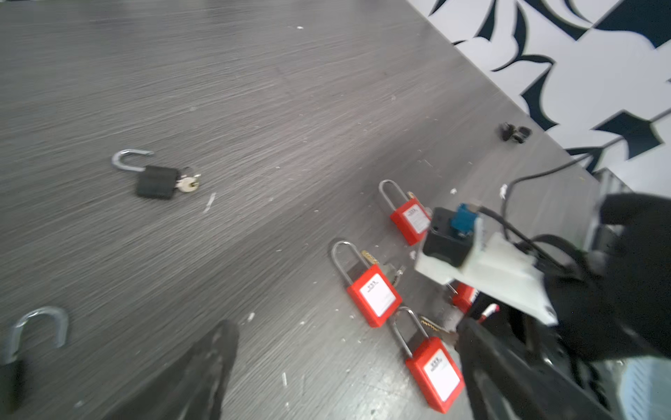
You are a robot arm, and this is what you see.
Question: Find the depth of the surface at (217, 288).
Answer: Around 216 mm.

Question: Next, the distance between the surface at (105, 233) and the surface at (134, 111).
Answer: Around 138 mm.

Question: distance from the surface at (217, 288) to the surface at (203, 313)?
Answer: Around 20 mm.

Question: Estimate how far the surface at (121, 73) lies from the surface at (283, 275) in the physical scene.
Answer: Around 302 mm.

